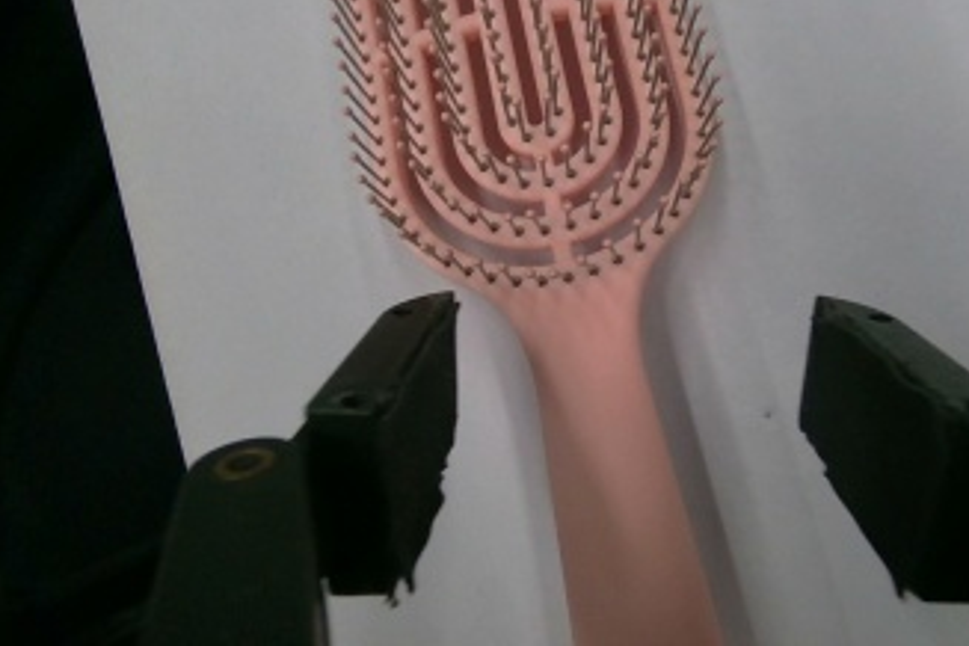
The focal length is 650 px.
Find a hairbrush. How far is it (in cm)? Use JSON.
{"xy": [531, 81], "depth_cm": 12.8}
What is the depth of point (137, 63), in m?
0.15
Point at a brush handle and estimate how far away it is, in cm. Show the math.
Location: (635, 585)
Edge pixels: (552, 490), (671, 467)
Apparent size = sqrt((671 - 552)^2 + (490 - 467)^2) = 121 px
Physical size ≈ 2.2 cm
Depth = focal length * physical size / apparent size = 650 * 2.2 / 121 = 11.8 cm
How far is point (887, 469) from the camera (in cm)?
7.6
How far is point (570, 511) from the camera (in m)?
0.11
